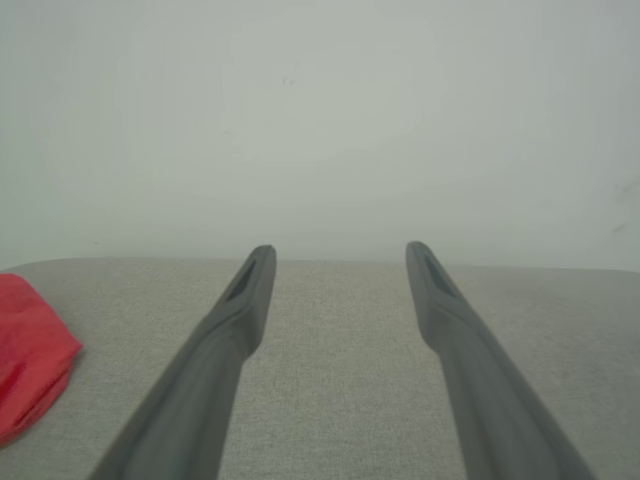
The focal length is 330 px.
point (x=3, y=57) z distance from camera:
540 mm
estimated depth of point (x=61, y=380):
281 mm
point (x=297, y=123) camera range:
579 mm
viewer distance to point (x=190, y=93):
562 mm
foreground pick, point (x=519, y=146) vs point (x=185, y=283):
point (x=185, y=283)
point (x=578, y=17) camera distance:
498 mm
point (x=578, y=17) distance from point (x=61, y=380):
863 mm
